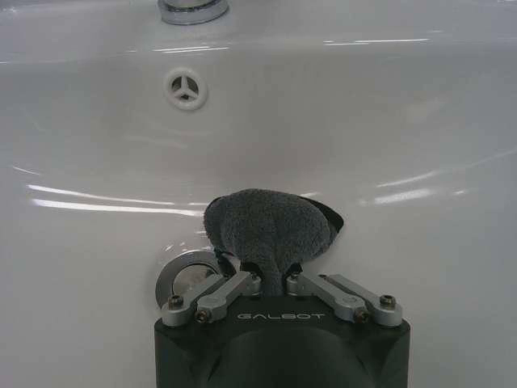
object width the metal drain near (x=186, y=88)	1.2 in
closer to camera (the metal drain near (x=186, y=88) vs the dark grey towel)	The dark grey towel
